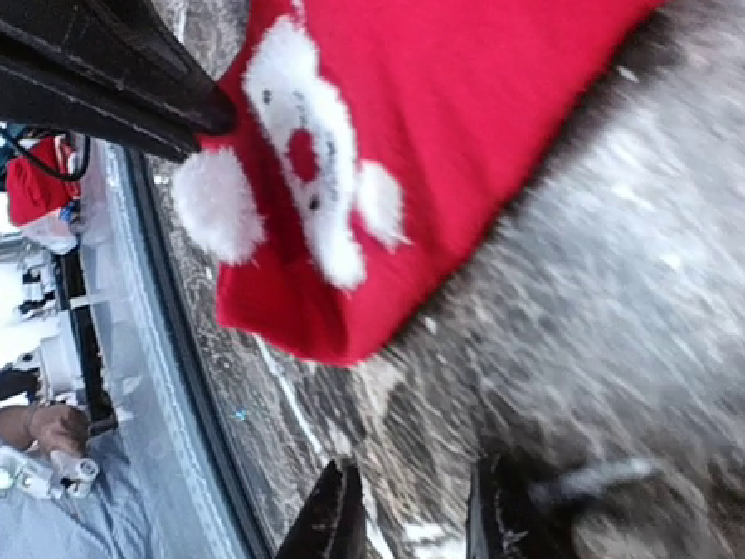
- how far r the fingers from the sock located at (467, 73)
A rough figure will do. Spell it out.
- six centimetres
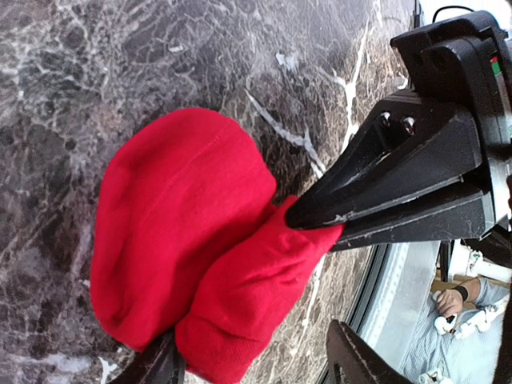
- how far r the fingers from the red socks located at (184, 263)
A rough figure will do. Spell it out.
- four centimetres
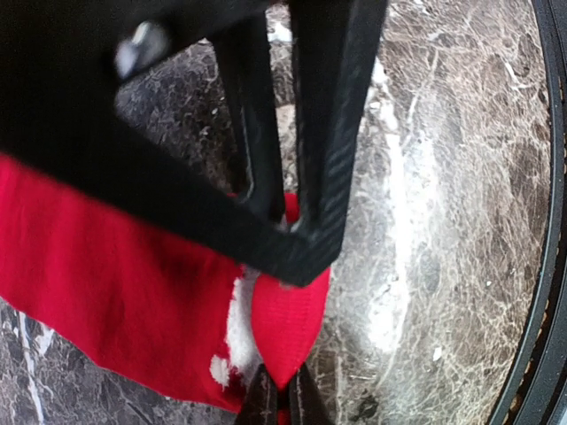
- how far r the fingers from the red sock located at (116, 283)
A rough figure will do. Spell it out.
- seven centimetres
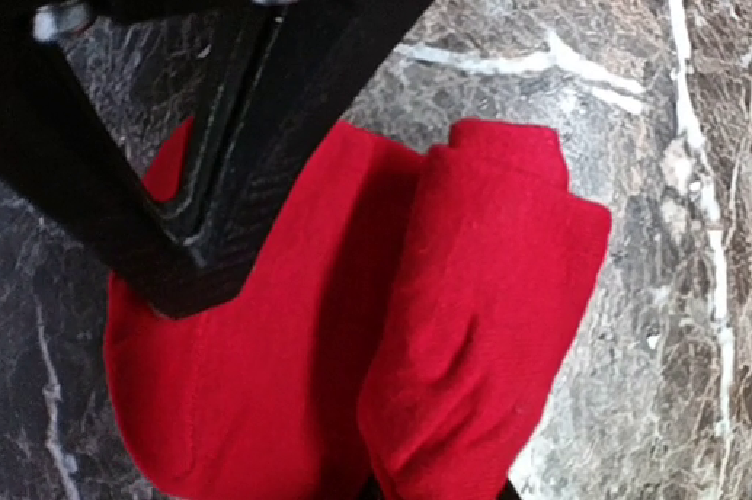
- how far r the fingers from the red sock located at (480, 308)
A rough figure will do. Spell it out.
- four centimetres
